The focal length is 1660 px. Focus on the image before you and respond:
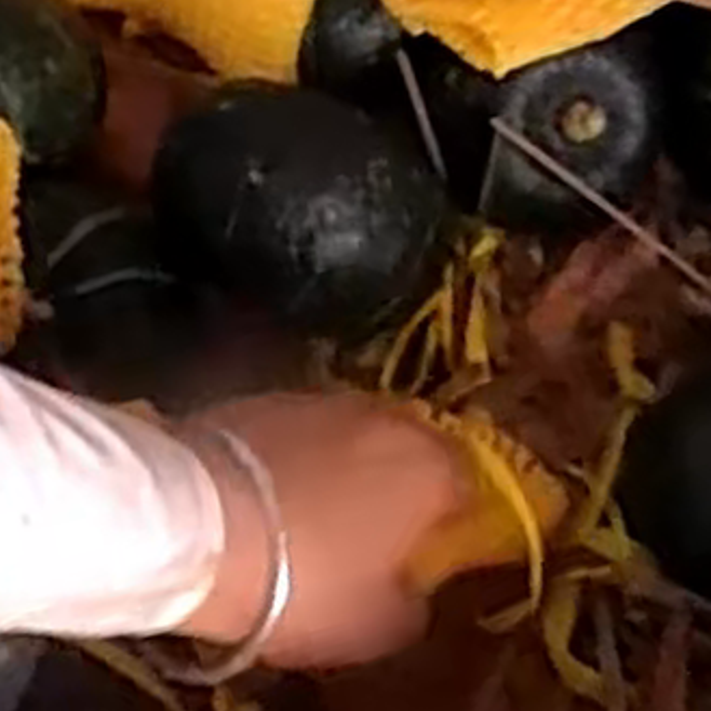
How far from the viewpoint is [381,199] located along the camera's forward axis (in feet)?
1.715

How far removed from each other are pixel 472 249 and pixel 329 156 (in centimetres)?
7.4

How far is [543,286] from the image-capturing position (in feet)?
1.990

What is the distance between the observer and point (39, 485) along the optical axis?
1.163ft

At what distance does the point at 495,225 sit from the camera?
602mm

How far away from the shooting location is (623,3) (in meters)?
0.547

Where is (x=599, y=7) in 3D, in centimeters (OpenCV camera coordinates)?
(8.1, -11.5, 54.7)

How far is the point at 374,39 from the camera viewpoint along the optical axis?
0.604m

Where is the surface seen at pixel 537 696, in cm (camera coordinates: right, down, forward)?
(5.9, 11.1, 53.1)

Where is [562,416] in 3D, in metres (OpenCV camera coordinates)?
(0.071, 0.021, 0.567)

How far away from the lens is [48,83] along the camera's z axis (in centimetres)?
58.3

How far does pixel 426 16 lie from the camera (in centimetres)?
54.3

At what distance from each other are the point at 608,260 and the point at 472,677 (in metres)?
0.166

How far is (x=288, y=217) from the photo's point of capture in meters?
0.515
